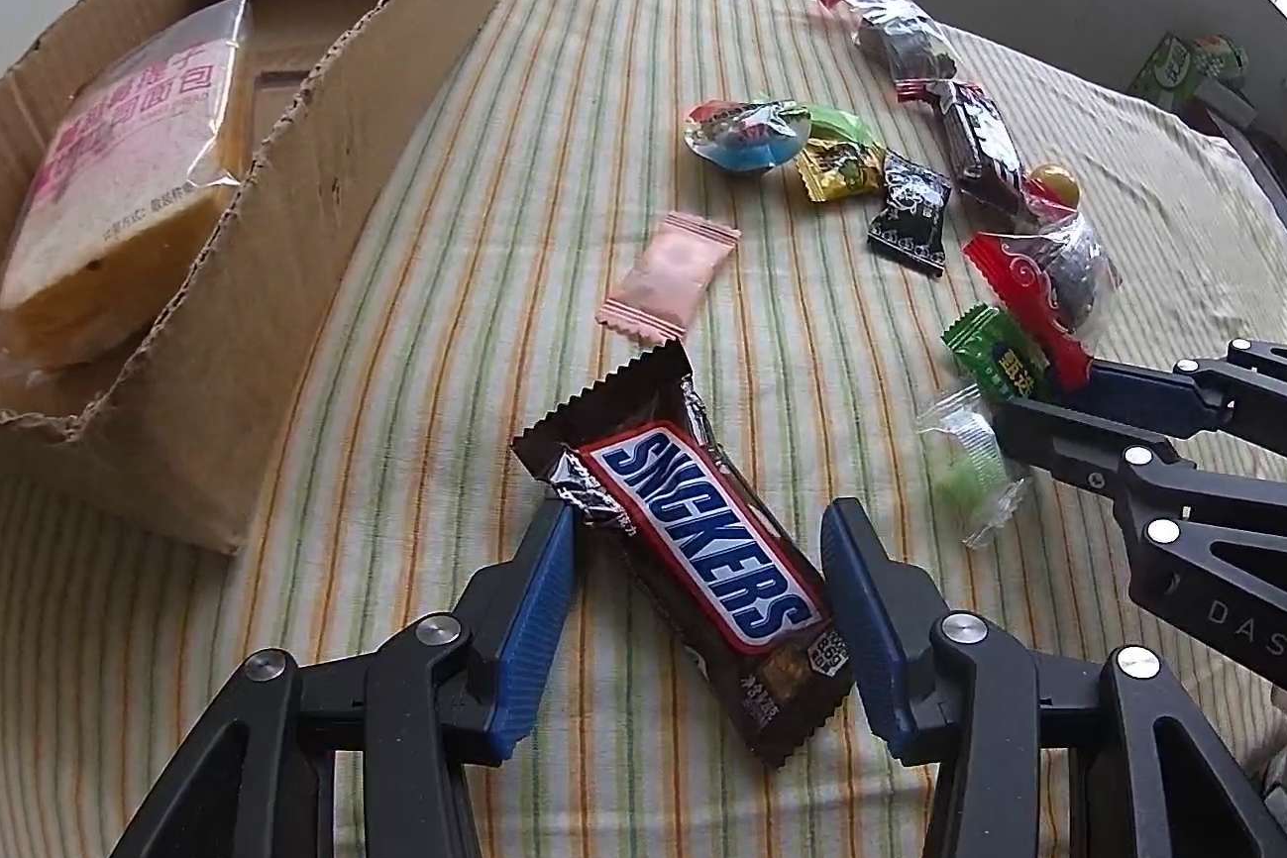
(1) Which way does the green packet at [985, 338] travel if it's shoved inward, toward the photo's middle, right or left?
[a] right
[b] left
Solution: [b] left
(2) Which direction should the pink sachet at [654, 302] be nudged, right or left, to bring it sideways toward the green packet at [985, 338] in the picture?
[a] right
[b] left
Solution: [a] right
